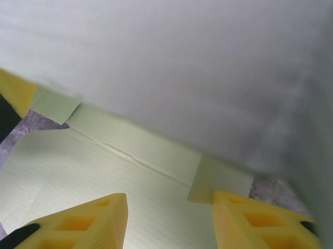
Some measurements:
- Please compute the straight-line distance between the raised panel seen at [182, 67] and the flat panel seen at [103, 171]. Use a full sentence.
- The estimated distance from the flat panel seen at [103, 171] to the raised panel seen at [182, 67] is 123 millimetres.
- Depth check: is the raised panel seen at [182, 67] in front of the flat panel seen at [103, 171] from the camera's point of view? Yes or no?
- Yes
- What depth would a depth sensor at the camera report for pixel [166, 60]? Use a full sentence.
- The depth at pixel [166, 60] is 73 millimetres.
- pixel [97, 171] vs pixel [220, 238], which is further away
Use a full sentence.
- Measured from the camera, the farther of pixel [97, 171] and pixel [220, 238] is pixel [97, 171].
